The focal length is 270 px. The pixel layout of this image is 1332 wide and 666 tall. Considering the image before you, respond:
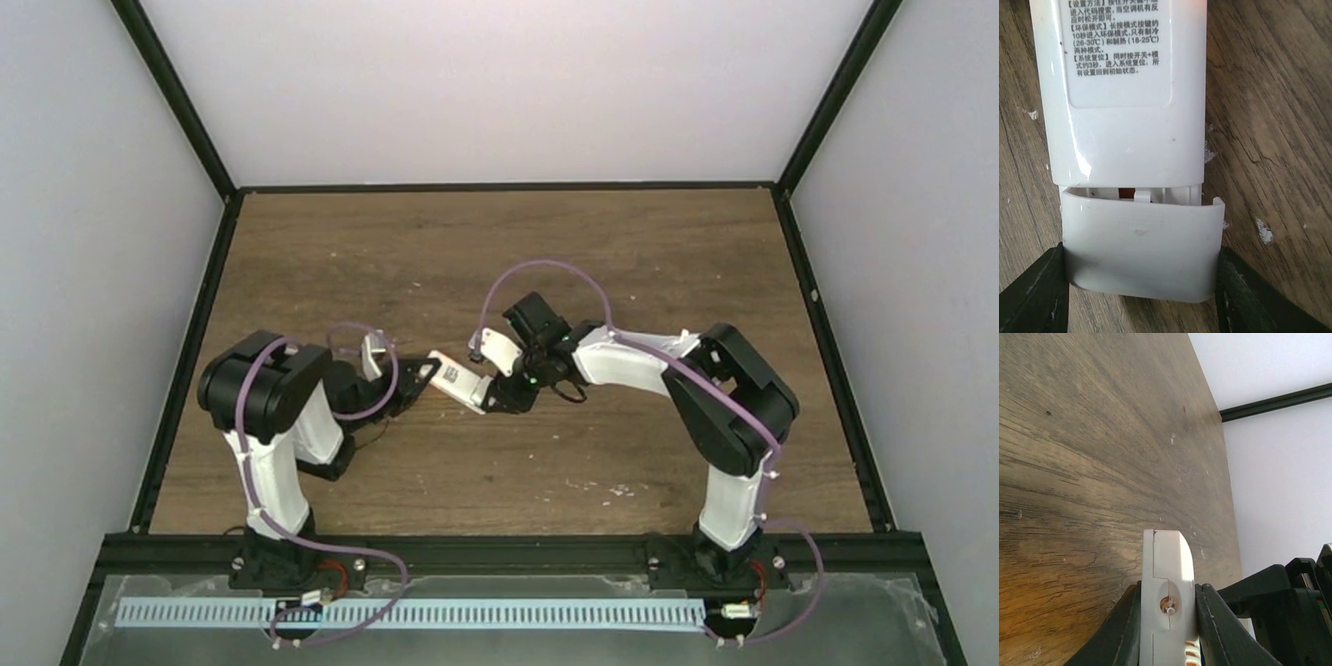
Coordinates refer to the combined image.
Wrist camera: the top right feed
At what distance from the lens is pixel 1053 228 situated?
119 mm

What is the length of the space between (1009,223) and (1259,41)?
14.0cm

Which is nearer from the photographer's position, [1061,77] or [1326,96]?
[1061,77]

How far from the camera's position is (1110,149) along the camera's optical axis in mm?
83

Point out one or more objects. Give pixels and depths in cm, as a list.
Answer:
- white curved battery cover [1140,239]: 8.6 cm

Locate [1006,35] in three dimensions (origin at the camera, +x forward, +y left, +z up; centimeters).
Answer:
(13.4, 8.2, 6.8)

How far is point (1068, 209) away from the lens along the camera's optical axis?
8.8 cm

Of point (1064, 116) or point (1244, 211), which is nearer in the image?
point (1064, 116)

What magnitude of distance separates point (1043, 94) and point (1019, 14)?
82 mm

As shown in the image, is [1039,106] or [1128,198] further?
[1039,106]

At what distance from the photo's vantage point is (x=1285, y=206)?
112 mm

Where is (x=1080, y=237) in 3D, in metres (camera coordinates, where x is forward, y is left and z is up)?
(0.088, 0.028, -0.023)

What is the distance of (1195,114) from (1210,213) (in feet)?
0.10

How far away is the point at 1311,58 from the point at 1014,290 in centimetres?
13.6

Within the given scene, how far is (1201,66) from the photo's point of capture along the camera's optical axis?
8.2 centimetres

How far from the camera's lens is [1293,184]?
112 mm

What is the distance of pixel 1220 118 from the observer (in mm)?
118

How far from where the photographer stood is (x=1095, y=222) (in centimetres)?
8.6
